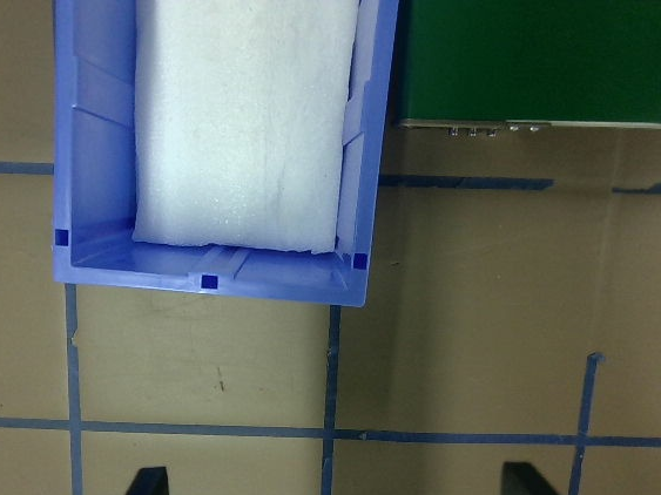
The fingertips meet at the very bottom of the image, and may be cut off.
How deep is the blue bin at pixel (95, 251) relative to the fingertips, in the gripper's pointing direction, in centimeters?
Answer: 23.0 centimeters
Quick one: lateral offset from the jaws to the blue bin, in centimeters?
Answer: Left: 15.0 centimeters
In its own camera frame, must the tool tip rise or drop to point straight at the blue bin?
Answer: Up
